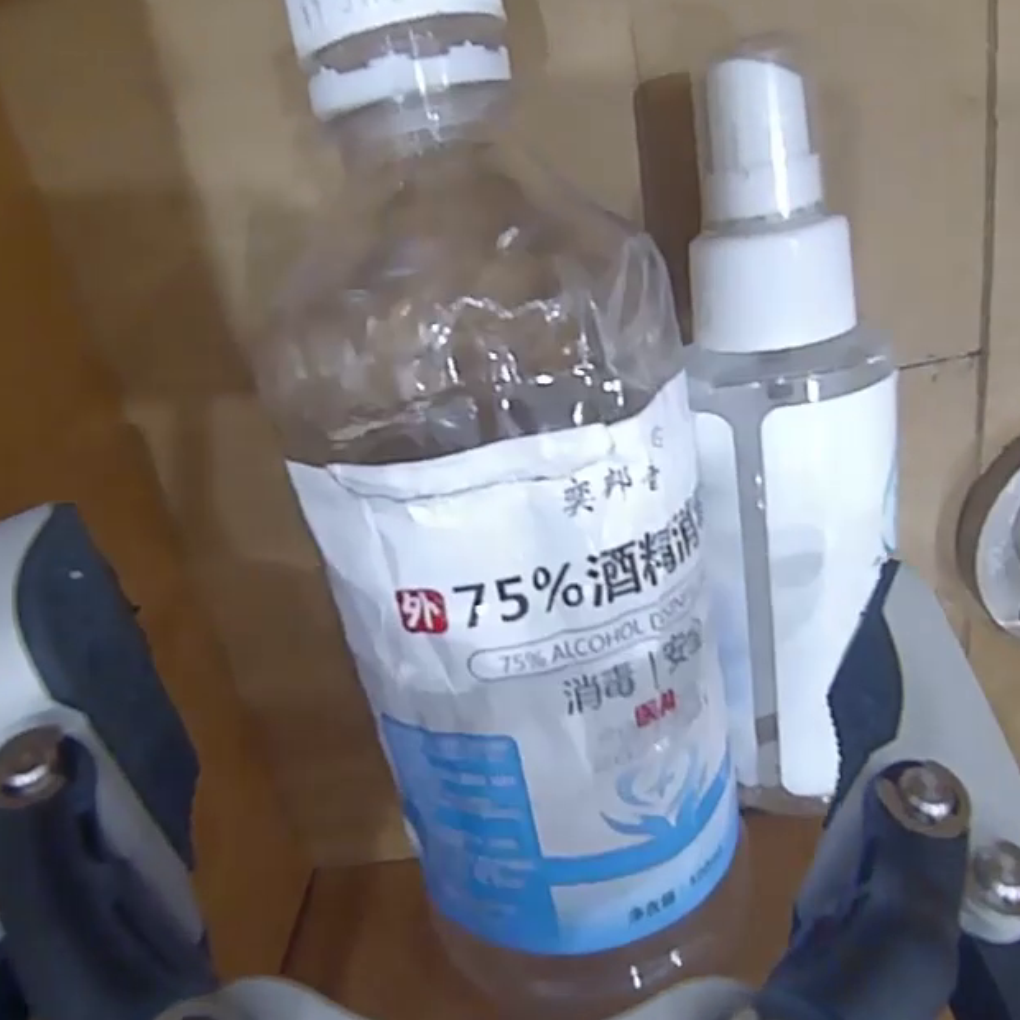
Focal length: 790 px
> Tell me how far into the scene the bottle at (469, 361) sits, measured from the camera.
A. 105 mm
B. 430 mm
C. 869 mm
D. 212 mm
A. 105 mm
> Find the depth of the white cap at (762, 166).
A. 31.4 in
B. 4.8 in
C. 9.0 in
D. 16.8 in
B. 4.8 in
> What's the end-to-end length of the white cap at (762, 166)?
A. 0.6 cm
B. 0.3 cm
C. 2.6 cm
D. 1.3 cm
C. 2.6 cm
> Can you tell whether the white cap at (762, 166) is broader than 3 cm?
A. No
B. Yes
A. No
